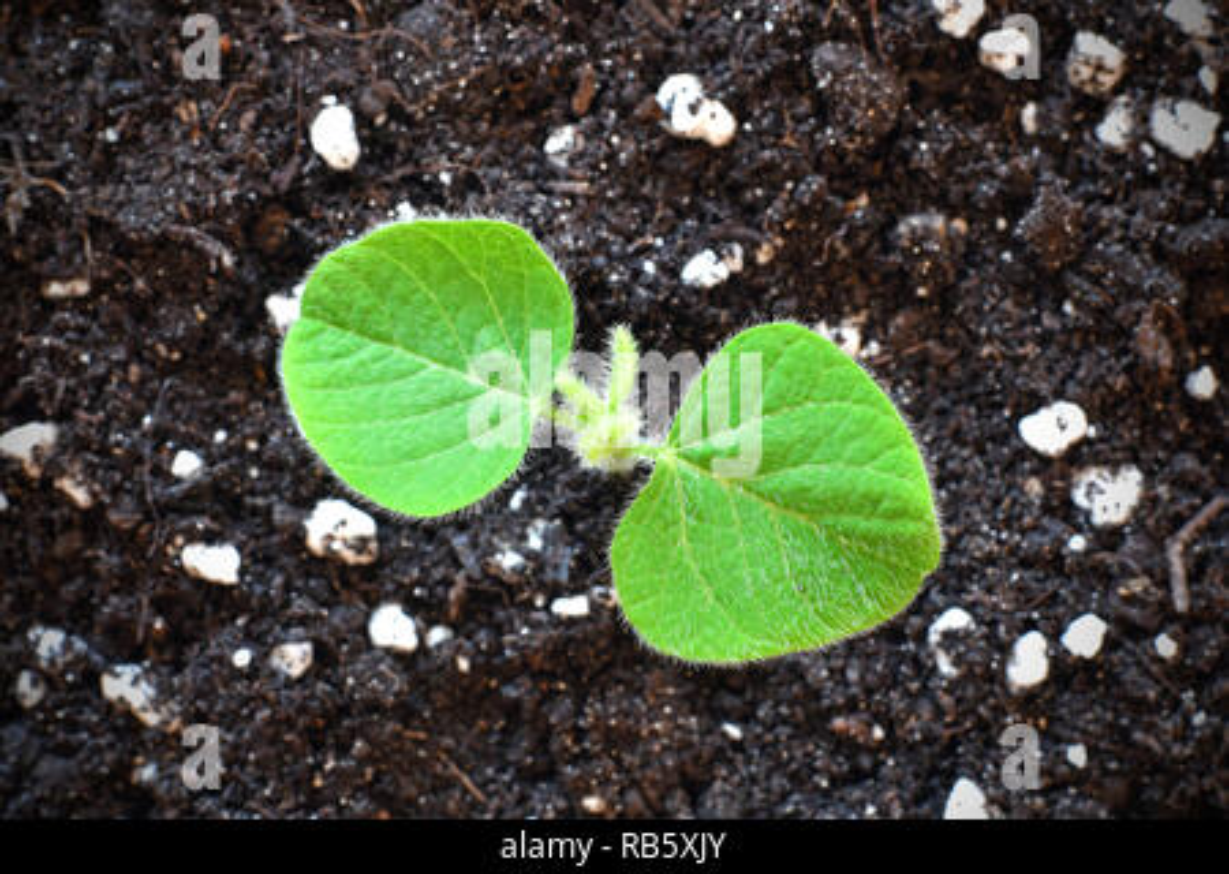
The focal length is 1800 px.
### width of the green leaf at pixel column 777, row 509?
2.6 centimetres

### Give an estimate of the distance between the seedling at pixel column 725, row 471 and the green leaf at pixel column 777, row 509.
0.5 centimetres

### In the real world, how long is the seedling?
5.3 centimetres

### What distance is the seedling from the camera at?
13.9 centimetres

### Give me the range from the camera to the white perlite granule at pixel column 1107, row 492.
15.8 centimetres

